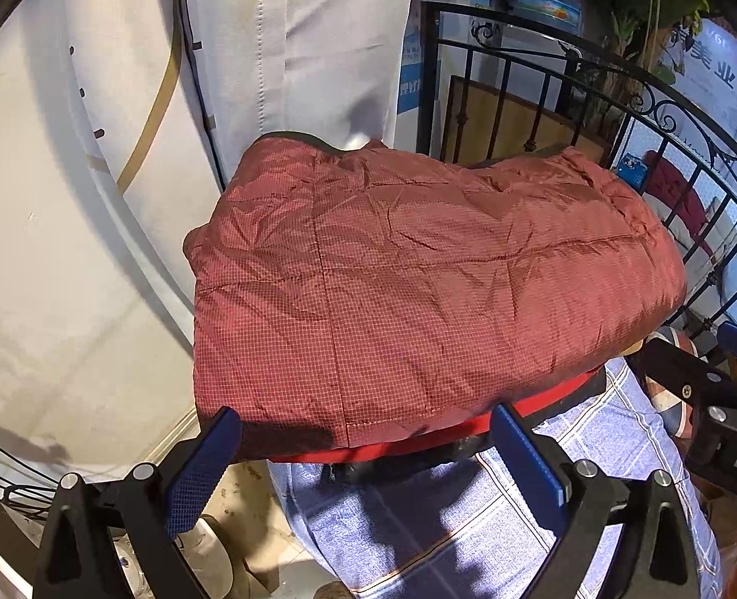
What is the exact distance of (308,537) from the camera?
1.222 feet

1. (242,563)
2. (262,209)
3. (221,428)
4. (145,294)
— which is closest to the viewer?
(221,428)

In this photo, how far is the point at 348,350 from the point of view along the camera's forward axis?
15.8cm

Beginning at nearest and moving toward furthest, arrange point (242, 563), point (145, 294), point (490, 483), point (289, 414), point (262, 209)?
point (289, 414) → point (262, 209) → point (490, 483) → point (145, 294) → point (242, 563)

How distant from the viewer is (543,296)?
0.18m

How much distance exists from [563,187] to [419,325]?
23.3 centimetres

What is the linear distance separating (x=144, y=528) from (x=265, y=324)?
12.5cm

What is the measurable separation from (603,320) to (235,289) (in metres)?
0.25

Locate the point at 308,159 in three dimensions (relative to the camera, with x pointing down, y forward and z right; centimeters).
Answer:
(-12.4, 25.2, -5.2)

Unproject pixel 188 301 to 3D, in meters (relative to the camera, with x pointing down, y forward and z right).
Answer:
(0.000, 0.405, -0.266)

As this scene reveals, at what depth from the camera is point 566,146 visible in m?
0.34

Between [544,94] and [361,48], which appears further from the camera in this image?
[544,94]

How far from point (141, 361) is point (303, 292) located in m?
0.67

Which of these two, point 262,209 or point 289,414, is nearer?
point 289,414

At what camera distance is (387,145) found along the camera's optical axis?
45.0cm

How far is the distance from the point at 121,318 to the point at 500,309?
67.4cm

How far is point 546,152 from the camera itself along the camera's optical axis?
13.45 inches

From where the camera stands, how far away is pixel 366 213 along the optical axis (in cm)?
20.7

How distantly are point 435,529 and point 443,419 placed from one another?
0.31m

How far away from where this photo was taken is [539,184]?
0.26 meters

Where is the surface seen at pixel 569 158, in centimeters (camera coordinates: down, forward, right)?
(-19.7, 32.7, 27.4)

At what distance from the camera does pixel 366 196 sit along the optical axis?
0.22 m

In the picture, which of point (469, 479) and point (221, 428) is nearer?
point (221, 428)
